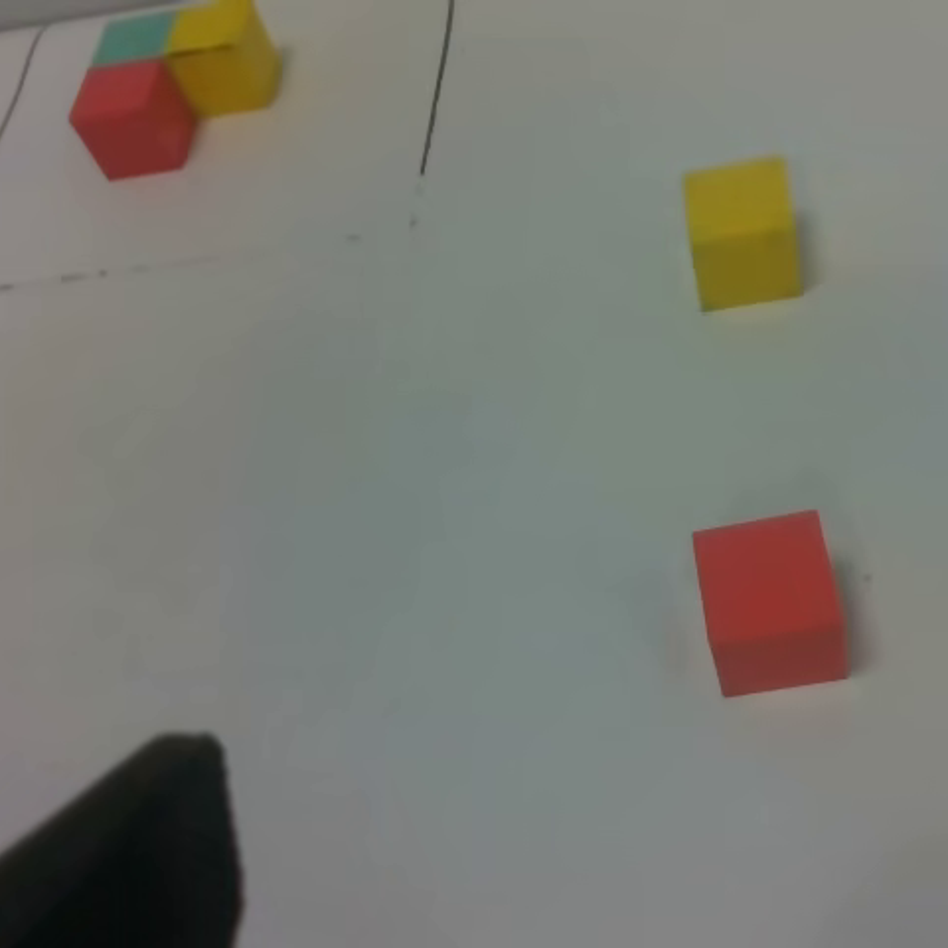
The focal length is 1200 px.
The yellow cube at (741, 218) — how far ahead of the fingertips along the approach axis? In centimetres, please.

36 centimetres

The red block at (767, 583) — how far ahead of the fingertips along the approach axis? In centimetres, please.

23 centimetres

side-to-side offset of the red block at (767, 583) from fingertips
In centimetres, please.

right: 5 centimetres

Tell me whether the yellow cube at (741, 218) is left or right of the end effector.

right

